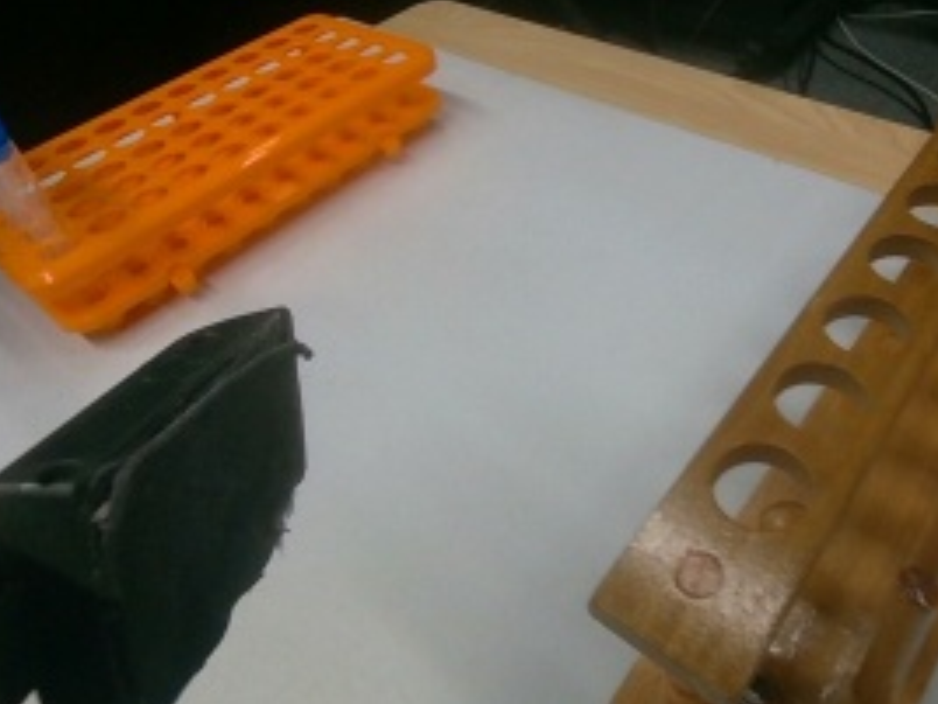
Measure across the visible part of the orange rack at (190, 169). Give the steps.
Physical span ≈ 23.2 cm
Opposite edges: (6, 271), (431, 64)
Apparent span = sqrt((431 - 6)^2 + (271 - 64)^2) = 473 px
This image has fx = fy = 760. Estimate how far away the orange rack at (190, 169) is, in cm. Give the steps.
Depth = focal length * physical span / apparent span = 760 * 23.2 / 473 = 37.3 cm
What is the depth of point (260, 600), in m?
0.26
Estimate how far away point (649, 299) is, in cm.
34.3
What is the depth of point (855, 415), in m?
0.18
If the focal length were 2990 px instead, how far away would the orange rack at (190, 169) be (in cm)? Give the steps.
Depth = focal length * physical span / apparent span = 2990 * 23.2 / 473 = 146.7 cm
